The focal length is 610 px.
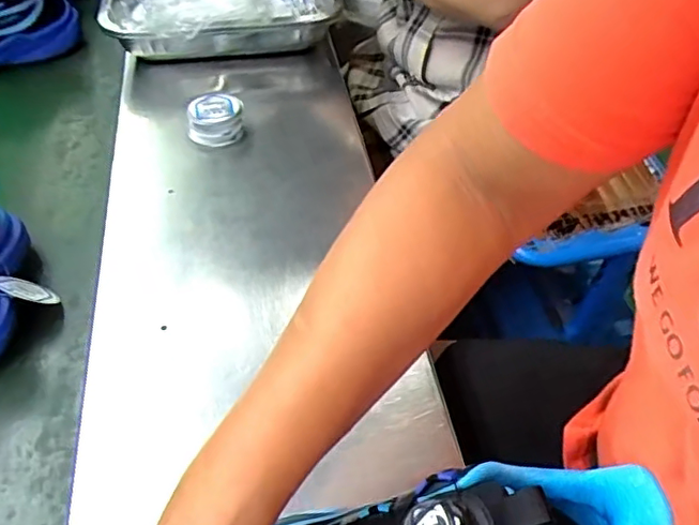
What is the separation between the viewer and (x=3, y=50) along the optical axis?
60.5cm

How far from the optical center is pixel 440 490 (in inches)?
10.69

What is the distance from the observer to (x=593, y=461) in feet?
1.27

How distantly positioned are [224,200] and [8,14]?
0.30 meters

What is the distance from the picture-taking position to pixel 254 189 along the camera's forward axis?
0.53 metres

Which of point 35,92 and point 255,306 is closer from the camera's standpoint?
point 255,306

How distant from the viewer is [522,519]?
0.771 feet

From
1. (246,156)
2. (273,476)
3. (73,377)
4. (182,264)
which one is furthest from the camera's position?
(246,156)

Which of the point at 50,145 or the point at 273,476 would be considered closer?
the point at 273,476

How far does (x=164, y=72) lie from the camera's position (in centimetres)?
64.9

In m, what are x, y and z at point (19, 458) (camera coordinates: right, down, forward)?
(-0.213, 0.126, 0.394)

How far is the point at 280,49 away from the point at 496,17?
23.9cm

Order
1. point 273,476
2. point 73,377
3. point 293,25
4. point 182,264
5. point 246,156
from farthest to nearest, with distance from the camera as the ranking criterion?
point 293,25
point 246,156
point 182,264
point 73,377
point 273,476

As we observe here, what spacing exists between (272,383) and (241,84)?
1.641 ft

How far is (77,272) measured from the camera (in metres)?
0.49

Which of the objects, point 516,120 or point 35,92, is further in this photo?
point 35,92

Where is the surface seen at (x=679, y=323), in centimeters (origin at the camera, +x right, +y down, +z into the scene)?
(10.8, 2.0, 19.9)

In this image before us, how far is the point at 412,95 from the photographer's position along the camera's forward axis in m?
0.71

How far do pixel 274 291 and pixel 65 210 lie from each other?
207mm

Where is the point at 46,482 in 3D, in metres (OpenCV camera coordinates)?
(-0.190, 0.138, 0.384)

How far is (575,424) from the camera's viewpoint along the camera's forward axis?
0.40 m

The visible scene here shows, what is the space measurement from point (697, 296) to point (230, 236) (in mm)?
368
